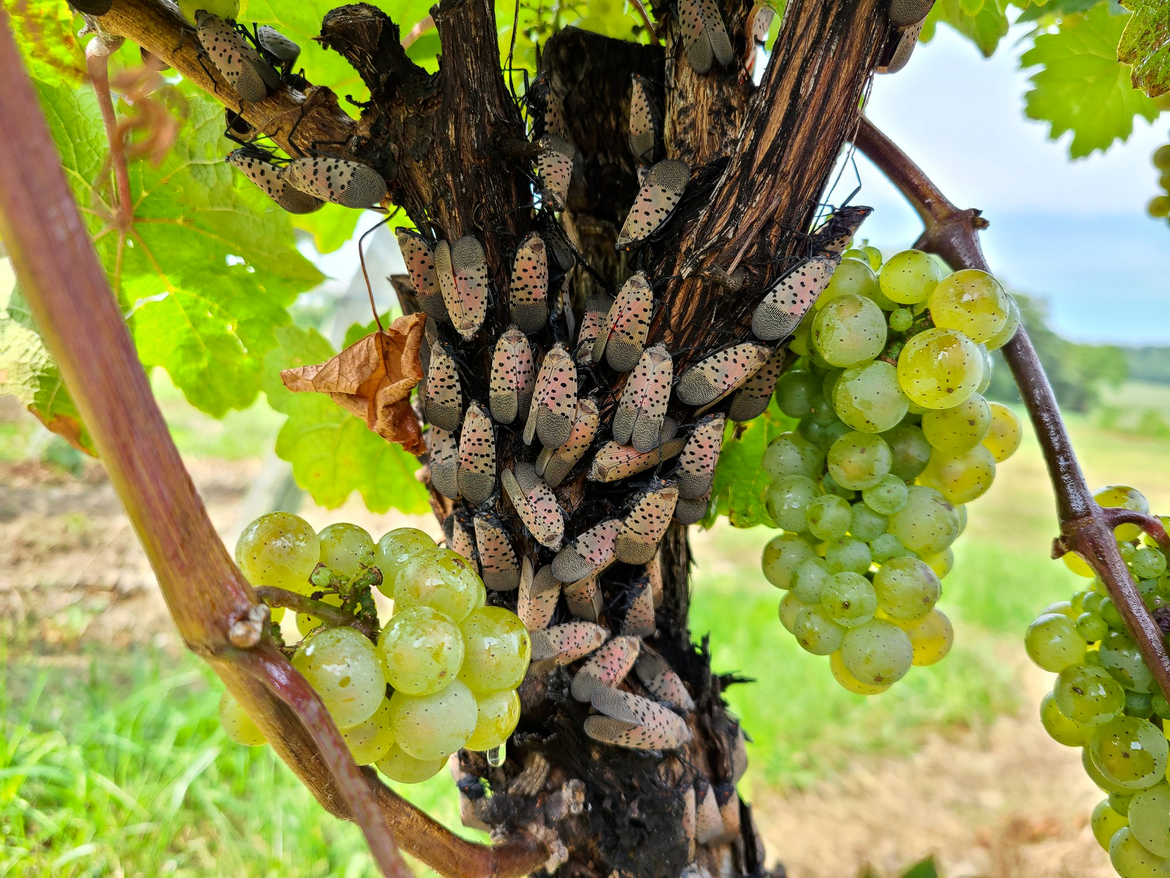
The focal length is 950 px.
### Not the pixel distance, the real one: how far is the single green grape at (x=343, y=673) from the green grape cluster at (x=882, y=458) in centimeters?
13.8

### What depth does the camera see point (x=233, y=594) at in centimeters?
14.7

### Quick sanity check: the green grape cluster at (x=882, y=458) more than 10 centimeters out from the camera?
yes

